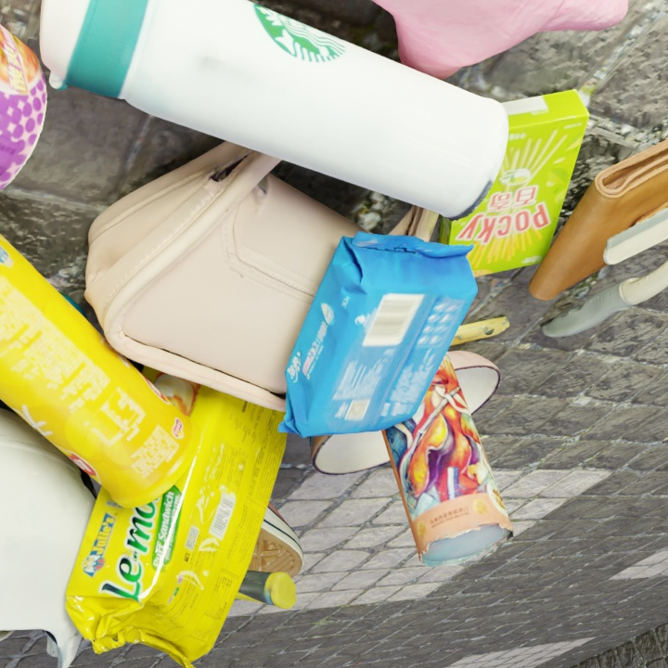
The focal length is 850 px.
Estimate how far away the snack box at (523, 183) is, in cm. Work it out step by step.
Edges: (572, 90), (475, 276)
True size: about 14.7 cm
Apparent size = sqrt((572 - 475)^2 + (276 - 90)^2) = 210 px
Distance from the camera = focal length * true size / apparent size = 850 * 14.7 / 210 = 59.5 cm
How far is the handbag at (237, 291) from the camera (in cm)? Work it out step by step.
Edges: (92, 222), (307, 312)
True size: about 14.8 cm
Apparent size = sqrt((307 - 92)^2 + (312 - 222)^2) = 233 px
Distance from the camera = focal length * true size / apparent size = 850 * 14.8 / 233 = 54.0 cm
